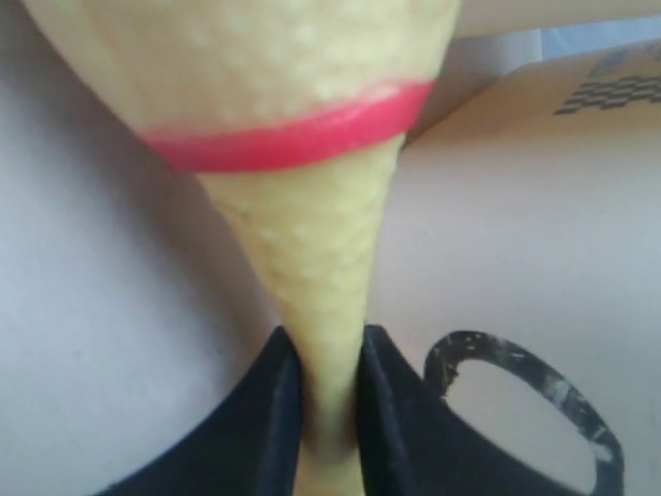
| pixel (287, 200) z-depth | 8 cm |
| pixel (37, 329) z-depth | 9 cm |
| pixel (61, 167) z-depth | 9 cm |
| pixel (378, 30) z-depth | 7 cm |
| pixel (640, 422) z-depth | 13 cm |
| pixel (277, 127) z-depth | 7 cm |
